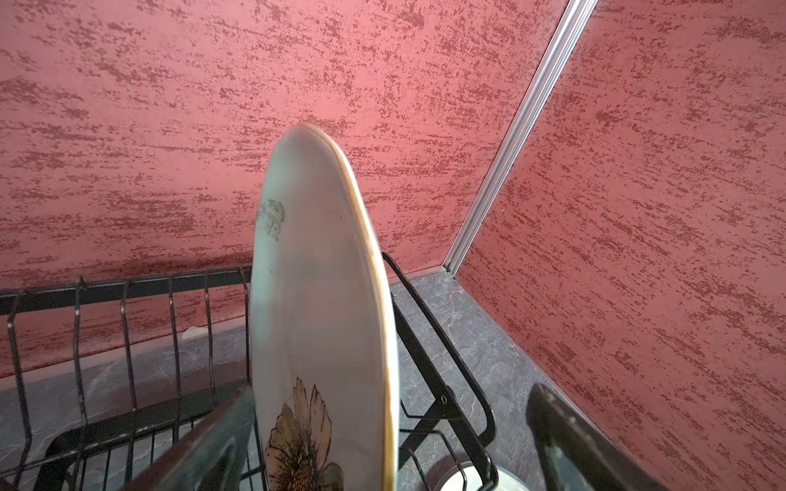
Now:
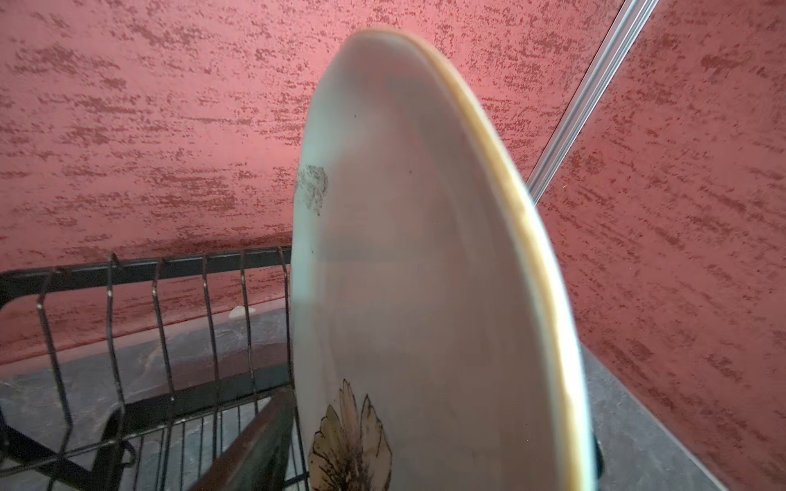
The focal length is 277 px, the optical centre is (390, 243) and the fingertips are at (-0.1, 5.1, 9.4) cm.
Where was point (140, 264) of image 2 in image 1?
[105, 285]
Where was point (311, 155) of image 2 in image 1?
[271, 191]
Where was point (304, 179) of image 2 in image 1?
[265, 210]
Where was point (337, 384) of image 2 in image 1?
[291, 383]
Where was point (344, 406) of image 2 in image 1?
[297, 401]
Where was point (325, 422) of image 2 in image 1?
[281, 418]
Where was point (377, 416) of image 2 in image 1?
[321, 398]
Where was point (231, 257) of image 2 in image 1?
[193, 277]
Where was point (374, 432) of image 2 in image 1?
[320, 412]
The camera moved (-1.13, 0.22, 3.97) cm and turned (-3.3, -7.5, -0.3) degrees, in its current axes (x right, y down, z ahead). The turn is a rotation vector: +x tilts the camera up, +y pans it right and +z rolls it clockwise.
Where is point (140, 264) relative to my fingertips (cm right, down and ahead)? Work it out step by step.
In image 1: (105, 285)
Lens distortion: small
Without the rotation = (105, 285) rotated by (3.3, 7.5, 0.3) degrees = (172, 264)
Parallax in x = 172 - 140 = 32 px
Pixels from centre = 172 - 390 = -218 px
Depth = (focal length · move right - pixels from centre · move ahead) / parallax = (277 · (-1.13) - (-218) · 3.97) / 32 = (-313.01 - (-865.46)) / 32 = 552.45 / 32 = 17.3 cm
Right of the camera = (x - centre x) · depth / focal length = (140 - 390) · 17.3 / 277 = -15.6 cm
Down from the camera = (y - centre y) · depth / focal length = (264 - 243) · 17.3 / 277 = 1.3 cm
From the fingertips = (right, down, depth) - fingertips = (-15.6, 1.3, 17.3) - (-0.1, 5.1, 9.4) = (-15.5, -3.8, 7.9) cm
Between the fingers? no
